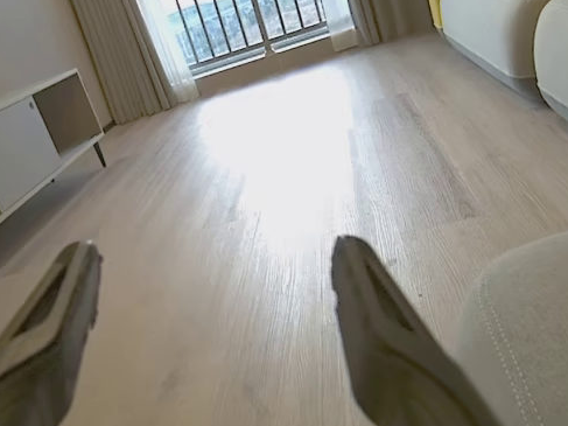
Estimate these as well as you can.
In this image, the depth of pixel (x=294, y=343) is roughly one hundred six centimetres.
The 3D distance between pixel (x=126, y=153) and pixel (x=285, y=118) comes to eighty-three centimetres.
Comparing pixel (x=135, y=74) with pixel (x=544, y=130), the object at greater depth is pixel (x=135, y=74).
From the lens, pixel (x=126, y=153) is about two hundred seventy-four centimetres away.
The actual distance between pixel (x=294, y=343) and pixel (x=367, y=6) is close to two hundred sixty-four centimetres.
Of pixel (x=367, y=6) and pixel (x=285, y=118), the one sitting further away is pixel (x=367, y=6).
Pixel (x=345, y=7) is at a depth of three hundred thirty-three centimetres.
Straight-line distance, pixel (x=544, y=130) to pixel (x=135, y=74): two hundred forty-nine centimetres.
